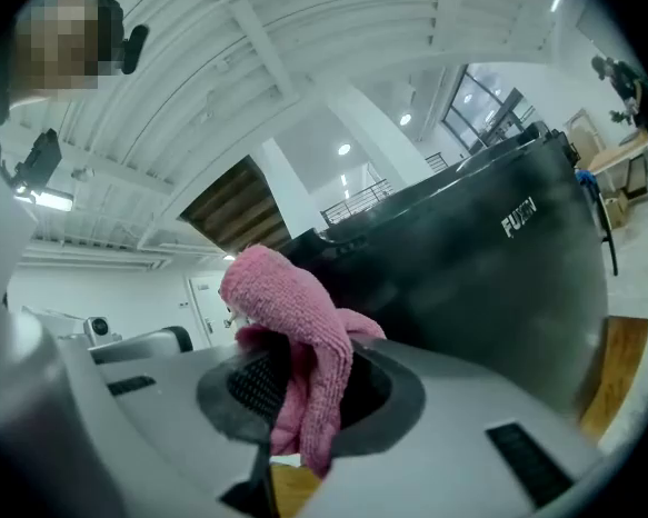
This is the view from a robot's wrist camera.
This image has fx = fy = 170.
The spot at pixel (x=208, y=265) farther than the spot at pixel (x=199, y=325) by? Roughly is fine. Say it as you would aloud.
Eighty-nine centimetres
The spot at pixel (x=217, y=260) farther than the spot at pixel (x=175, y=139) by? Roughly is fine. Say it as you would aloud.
Two hundred eighty-six centimetres
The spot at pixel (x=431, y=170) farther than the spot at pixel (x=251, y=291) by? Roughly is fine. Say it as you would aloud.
Eighty-three centimetres
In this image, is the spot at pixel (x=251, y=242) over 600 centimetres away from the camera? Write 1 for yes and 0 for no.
0
